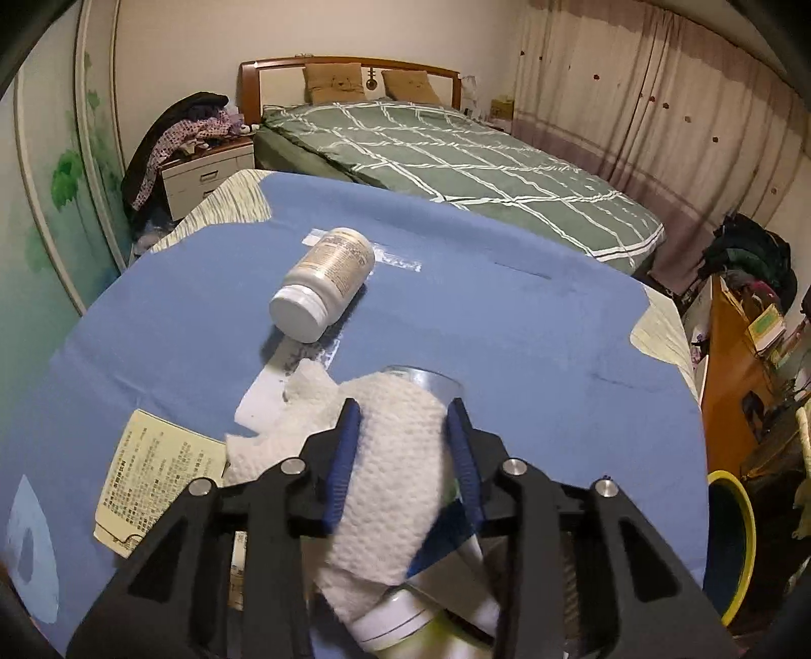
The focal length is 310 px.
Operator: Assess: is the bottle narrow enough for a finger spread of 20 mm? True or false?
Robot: False.
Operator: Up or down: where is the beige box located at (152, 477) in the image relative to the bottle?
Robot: Down.
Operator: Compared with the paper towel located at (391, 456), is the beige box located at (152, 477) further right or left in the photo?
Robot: Left.
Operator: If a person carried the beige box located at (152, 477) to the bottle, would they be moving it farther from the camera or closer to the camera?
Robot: Farther.
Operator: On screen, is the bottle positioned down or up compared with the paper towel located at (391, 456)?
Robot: Up.
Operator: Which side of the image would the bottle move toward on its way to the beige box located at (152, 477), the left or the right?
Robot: Left.
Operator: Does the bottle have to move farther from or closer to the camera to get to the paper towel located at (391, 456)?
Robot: Closer.
